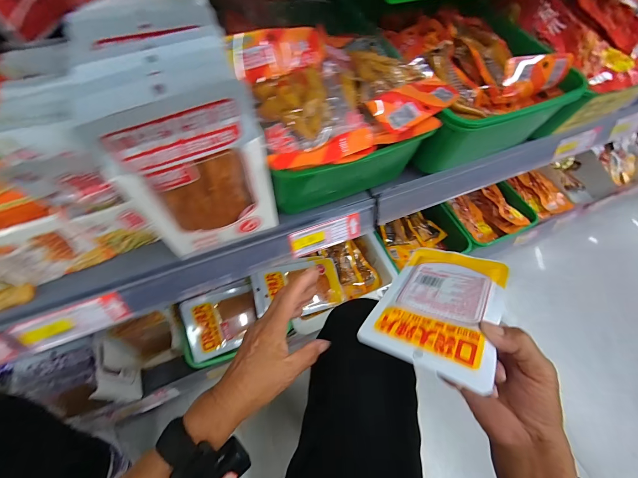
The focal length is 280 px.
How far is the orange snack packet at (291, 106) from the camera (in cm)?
27.7
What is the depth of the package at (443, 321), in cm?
29.1
